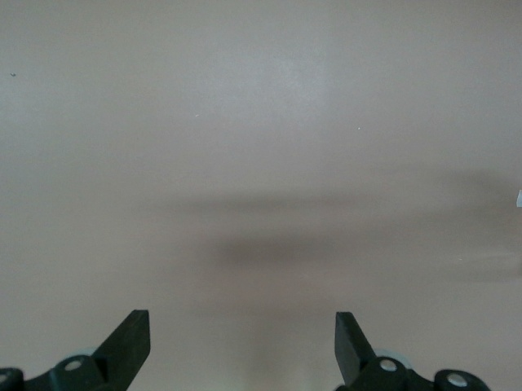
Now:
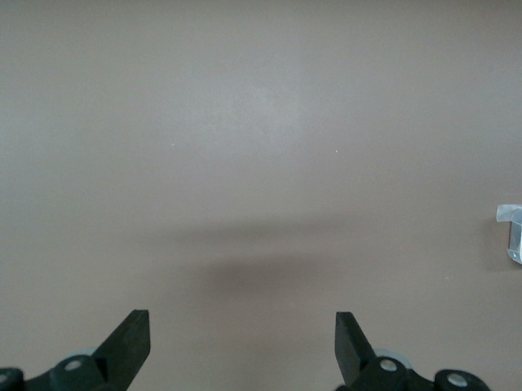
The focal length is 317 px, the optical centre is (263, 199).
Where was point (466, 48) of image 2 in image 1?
[504, 24]
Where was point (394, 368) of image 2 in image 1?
on the gripper
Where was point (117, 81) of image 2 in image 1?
[143, 48]
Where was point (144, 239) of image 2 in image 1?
[167, 207]
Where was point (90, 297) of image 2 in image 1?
[114, 258]
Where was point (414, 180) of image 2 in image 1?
[435, 161]
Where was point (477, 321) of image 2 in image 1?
[484, 301]
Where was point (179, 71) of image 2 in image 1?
[206, 40]
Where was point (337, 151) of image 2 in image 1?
[359, 128]
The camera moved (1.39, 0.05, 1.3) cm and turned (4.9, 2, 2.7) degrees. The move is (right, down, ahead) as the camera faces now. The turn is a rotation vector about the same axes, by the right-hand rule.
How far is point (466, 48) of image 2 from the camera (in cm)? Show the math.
Match in image 1: (504, 24)
Lens distortion: small
Without the rotation = (504, 24) rotated by (-4.9, -2, -2.7) degrees = (470, 52)
Shift in x = 470 - 466 = 4 px, too small to triangulate
Estimated depth ≈ 52.2 cm
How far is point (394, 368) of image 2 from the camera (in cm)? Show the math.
Match in image 1: it moves with the camera, so can't triangulate
Estimated depth ≈ 10.1 cm
